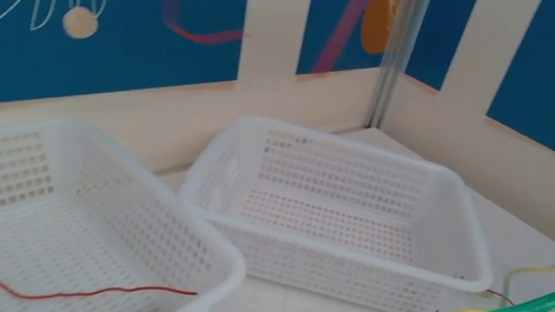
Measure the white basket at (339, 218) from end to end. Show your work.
Actual size ≈ 35.0 cm
Opposite edges: (187, 177), (489, 258)
Size in the image = sqrt((489 - 187)^2 + (258 - 177)^2) = 313 px
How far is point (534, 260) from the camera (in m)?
0.675
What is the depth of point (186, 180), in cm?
45.8
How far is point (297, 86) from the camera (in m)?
0.778
